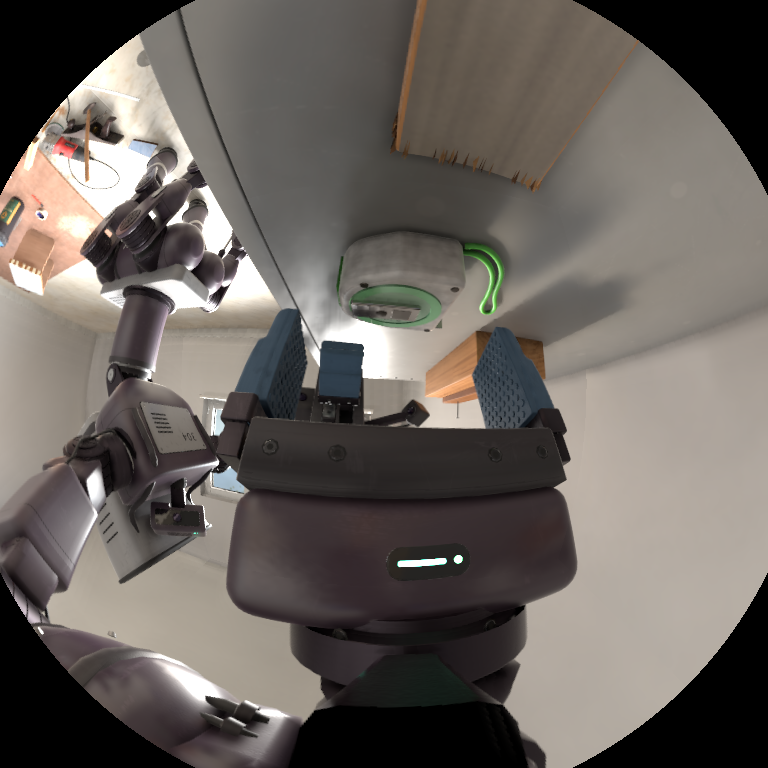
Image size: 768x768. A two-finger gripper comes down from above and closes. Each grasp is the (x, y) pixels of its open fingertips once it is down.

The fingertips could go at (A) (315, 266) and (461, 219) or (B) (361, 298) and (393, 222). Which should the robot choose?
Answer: B

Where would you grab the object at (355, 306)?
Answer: [[331, 277], [469, 239]]

